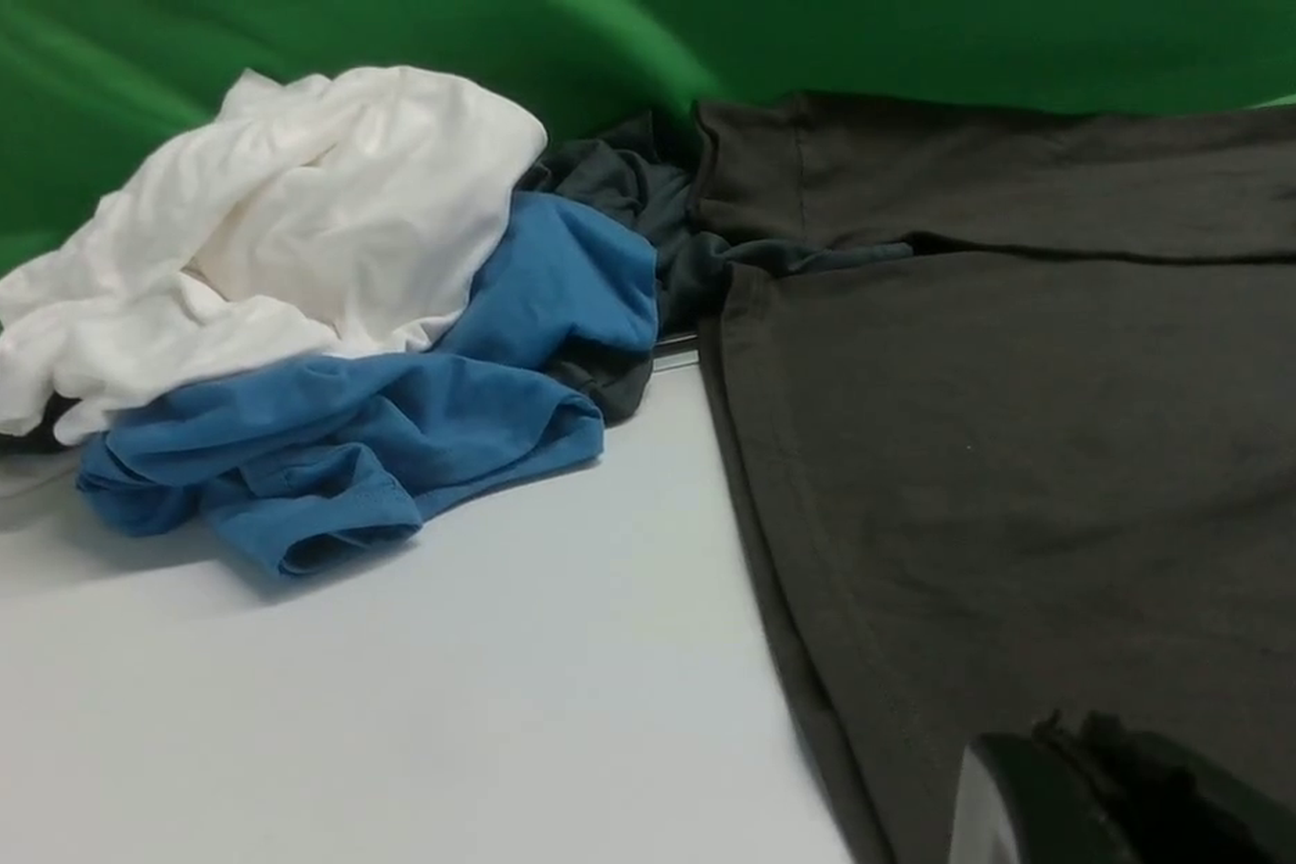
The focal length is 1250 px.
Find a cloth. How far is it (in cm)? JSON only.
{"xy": [319, 448], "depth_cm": 46.0}
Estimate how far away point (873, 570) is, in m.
0.401
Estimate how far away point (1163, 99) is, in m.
0.668
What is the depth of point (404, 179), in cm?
51.8
